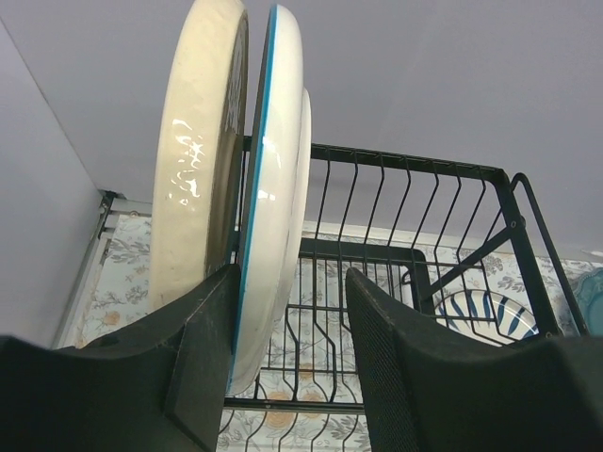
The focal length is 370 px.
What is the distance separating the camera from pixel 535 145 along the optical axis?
1.408 feet

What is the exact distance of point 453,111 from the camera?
15.55 inches

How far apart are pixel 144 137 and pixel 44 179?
12.0 cm

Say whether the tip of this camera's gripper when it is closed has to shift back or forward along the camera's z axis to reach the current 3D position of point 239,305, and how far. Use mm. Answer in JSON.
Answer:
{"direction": "back", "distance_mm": 25}

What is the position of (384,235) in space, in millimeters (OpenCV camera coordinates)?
(142, 10, 579)

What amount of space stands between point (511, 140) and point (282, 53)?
398 mm

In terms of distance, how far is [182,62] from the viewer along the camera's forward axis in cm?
11.3

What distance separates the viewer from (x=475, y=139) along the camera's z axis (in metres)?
0.427

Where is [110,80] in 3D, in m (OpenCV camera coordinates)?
(-0.190, -0.154, 0.379)

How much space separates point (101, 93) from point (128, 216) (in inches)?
7.72

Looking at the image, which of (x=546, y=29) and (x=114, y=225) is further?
(x=114, y=225)

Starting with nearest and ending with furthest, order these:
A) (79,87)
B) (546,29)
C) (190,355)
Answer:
(190,355) < (546,29) < (79,87)

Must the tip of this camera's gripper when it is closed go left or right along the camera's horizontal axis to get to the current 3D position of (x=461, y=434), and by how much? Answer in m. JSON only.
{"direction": "right", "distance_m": 0.024}

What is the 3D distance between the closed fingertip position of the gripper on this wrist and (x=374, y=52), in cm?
27.7

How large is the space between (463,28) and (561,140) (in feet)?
0.673

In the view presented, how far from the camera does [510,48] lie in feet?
1.088

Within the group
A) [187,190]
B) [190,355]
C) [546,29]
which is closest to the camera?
[190,355]

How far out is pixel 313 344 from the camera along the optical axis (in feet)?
1.546

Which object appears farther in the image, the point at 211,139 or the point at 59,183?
the point at 59,183

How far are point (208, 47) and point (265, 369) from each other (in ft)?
1.300

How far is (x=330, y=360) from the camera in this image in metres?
0.465

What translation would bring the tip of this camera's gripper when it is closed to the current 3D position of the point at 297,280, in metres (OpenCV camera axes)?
(0.006, 0.052, 0.366)

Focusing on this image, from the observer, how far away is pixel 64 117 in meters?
0.422

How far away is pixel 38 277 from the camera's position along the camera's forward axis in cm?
41.6

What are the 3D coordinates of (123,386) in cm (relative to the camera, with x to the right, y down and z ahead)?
(-2.4, 2.2, 5.2)

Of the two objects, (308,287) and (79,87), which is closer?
(79,87)

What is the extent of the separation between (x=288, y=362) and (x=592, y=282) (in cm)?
47.5
